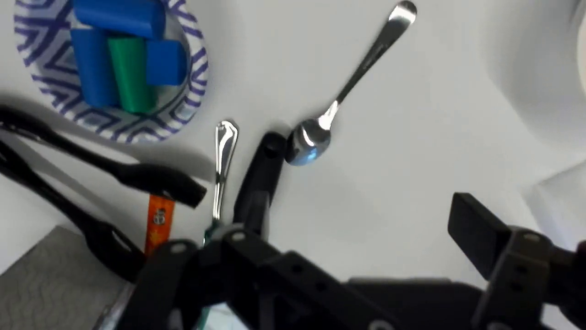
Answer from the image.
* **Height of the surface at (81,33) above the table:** 0.031 metres
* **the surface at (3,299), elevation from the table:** 0.094 metres
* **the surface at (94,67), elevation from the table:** 0.033 metres
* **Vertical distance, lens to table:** 0.300 metres
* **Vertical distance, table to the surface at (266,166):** 0.025 metres
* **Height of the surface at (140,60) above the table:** 0.025 metres
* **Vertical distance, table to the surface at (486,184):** 0.000 metres
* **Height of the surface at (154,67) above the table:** 0.026 metres
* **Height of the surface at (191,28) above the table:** 0.039 metres
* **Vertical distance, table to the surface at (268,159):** 0.023 metres
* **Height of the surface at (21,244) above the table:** 0.000 metres
